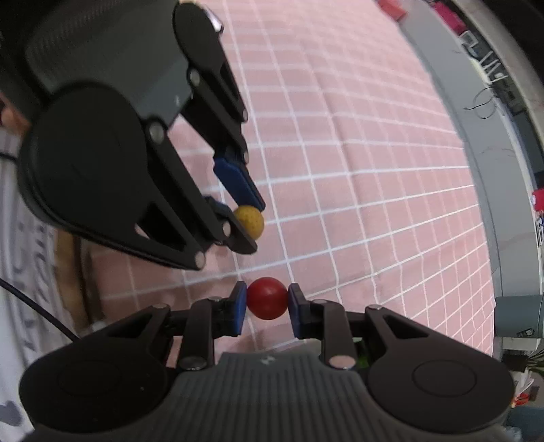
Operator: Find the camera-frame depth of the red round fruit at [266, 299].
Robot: Along the camera's viewing axis, the red round fruit at [266, 299] is 13.5 centimeters out.
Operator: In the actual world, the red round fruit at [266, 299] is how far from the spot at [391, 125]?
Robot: Measured in 3D, the distance from the red round fruit at [266, 299] to the spot at [391, 125] is 31.0 centimeters.
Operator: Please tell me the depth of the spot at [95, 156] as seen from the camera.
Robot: In this image, the depth of the spot at [95, 156] is roughly 5.0 centimeters.
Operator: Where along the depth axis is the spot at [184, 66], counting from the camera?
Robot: Relative to the camera, the spot at [184, 66] sits at a depth of 8.2 centimeters.
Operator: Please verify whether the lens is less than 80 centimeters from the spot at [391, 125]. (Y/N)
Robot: Y
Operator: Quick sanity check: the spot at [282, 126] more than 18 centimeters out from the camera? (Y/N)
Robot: Y
